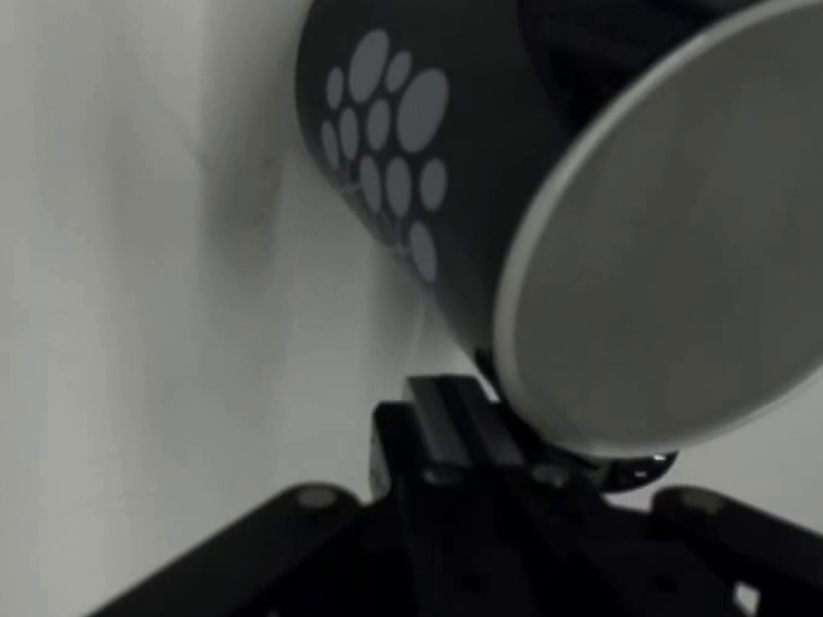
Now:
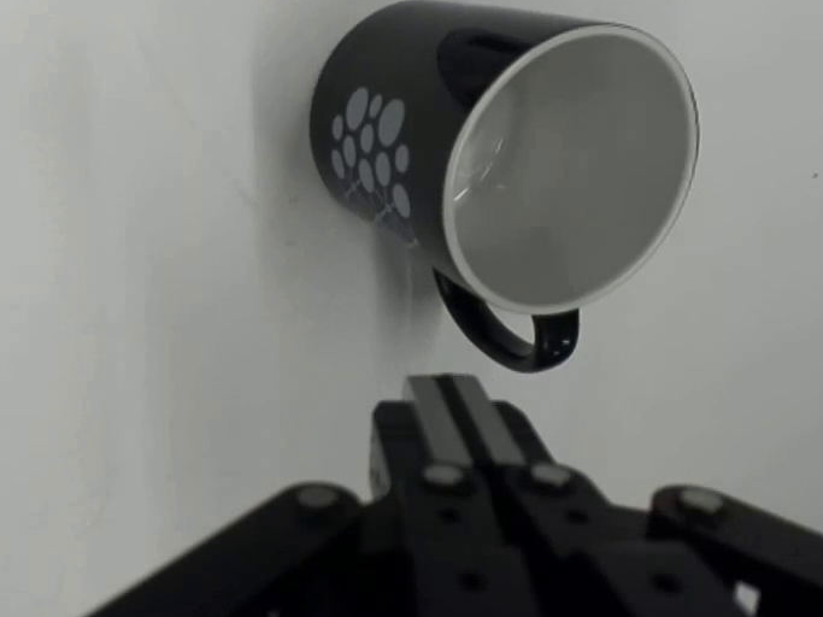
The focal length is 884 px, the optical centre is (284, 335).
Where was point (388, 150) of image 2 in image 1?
[411, 159]
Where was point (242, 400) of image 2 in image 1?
[174, 425]
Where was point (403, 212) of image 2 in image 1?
[424, 270]
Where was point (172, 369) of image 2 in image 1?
[75, 384]
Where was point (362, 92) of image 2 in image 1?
[378, 38]
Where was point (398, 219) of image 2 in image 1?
[415, 275]
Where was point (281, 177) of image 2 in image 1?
[248, 132]
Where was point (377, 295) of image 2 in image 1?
[375, 300]
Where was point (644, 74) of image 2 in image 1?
out of view
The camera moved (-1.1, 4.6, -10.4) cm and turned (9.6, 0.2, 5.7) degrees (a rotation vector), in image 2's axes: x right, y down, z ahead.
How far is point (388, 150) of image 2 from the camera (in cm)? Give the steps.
Same point in image 1: (411, 159)
Lens distortion: small
Corrected for the turn = (411, 159) rotated by (-9.6, -0.2, -5.7) degrees = (395, 298)
Disparity in y = 298 - 150 = 148 px
Pixels from centre = 298 - 335 = -37 px
Depth = (focal length * move down - pixels from centre * move ahead) / disparity = (884 * 4.6 - (-37) * (-10.4)) / 148 = (4066.4 - 384.8) / 148 = 3681.6 / 148 = 24.9 cm
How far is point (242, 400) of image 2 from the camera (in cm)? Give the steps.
Same point in image 1: (174, 425)
Lens distortion: small
Corrected for the turn = (174, 425) rotated by (-9.6, -0.2, -5.7) degrees = (185, 590)
Disparity in y = 590 - 400 = 190 px
Pixels from centre = 590 - 335 = 255 px
Depth = (focal length * move down - pixels from centre * move ahead) / disparity = (884 * 4.6 - 255 * (-10.4)) / 190 = (4066.4 - (-2652)) / 190 = 6718.4 / 190 = 35.4 cm
